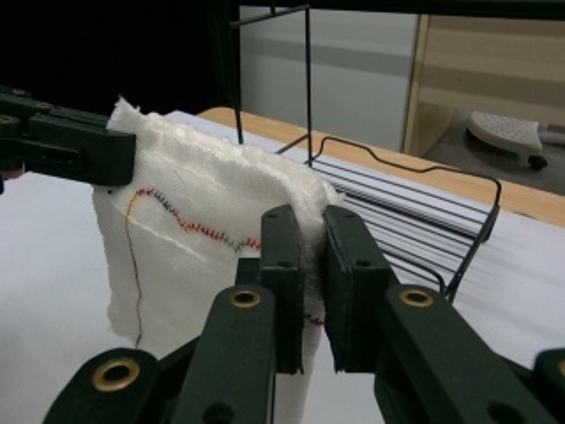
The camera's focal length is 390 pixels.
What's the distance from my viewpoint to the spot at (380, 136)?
approximately 159 centimetres
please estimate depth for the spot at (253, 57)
approximately 177 centimetres
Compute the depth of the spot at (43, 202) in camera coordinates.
approximately 46 centimetres
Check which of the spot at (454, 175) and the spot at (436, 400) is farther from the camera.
the spot at (454, 175)
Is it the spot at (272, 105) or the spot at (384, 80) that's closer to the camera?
the spot at (384, 80)
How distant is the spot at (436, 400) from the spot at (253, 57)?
approximately 187 centimetres
